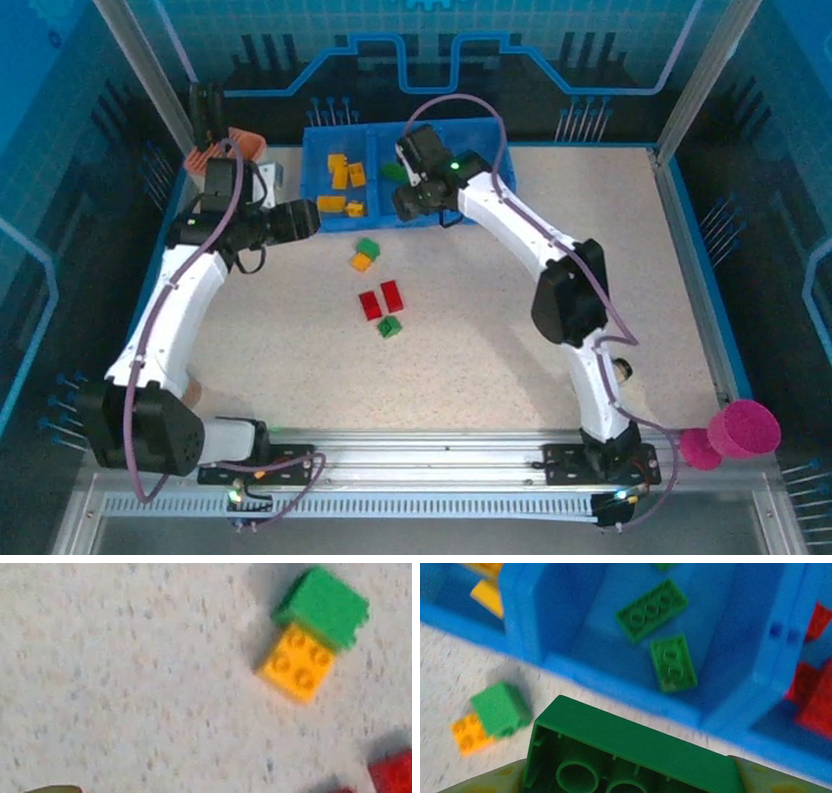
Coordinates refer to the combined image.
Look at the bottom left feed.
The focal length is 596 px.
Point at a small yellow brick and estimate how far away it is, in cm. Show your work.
Position in the image: (296, 662)
Edge pixels: (271, 647), (322, 680)
Apparent size = sqrt((322 - 271)^2 + (680 - 647)^2) = 61 px
Physical size ≈ 3.3 cm
Depth = focal length * physical size / apparent size = 596 * 3.3 / 61 = 32.2 cm
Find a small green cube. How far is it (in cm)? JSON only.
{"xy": [322, 608], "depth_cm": 32.1}
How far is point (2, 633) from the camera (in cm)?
29.6
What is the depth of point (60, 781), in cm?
28.9
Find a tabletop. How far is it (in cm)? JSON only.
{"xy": [23, 678], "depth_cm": 29.4}
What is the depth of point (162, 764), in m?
0.306
